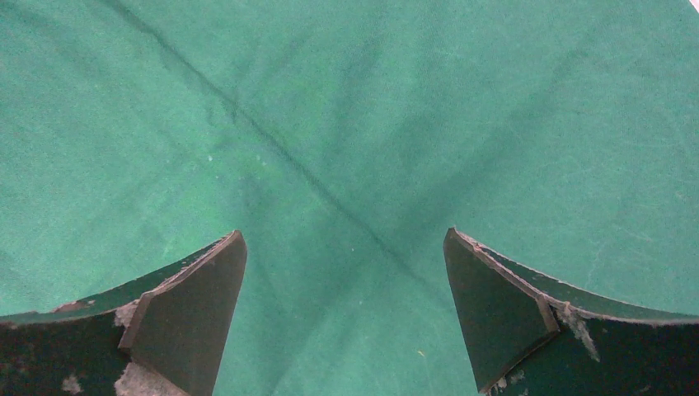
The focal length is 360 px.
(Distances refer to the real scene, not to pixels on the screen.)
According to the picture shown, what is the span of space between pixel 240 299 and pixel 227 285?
10.6cm

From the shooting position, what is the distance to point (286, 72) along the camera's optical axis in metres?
0.219

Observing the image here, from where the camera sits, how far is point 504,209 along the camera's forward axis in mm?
254

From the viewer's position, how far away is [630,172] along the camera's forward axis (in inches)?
10.74

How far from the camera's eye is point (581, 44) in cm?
25.6

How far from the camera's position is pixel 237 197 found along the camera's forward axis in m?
0.219

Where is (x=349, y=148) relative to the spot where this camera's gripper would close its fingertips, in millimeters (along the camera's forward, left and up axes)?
(81, -3, 50)

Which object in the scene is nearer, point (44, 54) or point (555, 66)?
point (44, 54)

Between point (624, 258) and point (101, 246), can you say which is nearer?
point (101, 246)

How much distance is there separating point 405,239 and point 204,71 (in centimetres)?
16.5

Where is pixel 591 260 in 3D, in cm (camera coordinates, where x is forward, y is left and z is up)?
(27.2, -18.8, -4.7)

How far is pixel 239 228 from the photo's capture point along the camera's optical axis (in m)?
0.221

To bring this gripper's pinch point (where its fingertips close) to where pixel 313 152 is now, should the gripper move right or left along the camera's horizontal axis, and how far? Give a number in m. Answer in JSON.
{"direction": "left", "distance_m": 0.020}

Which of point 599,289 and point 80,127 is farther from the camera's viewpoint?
point 599,289

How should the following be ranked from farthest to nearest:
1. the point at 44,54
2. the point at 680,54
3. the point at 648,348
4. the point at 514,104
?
the point at 680,54
the point at 514,104
the point at 44,54
the point at 648,348

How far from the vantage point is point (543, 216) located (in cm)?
26.1

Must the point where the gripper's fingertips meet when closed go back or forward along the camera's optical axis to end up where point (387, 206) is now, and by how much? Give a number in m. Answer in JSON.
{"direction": "forward", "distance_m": 0.088}

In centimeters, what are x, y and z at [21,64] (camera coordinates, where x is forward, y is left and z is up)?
(19.2, 17.8, 7.3)

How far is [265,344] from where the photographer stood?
0.229 meters

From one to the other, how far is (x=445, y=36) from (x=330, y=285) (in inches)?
7.14

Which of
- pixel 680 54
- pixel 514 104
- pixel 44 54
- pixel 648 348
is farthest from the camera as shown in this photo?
pixel 680 54

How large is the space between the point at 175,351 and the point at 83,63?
190 millimetres

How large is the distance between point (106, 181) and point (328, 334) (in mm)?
165

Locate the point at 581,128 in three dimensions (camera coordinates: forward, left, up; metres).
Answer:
(0.261, -0.173, 0.052)

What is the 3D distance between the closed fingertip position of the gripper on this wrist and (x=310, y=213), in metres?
0.082

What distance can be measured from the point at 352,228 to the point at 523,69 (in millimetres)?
164

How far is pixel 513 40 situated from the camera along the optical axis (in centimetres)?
24.6
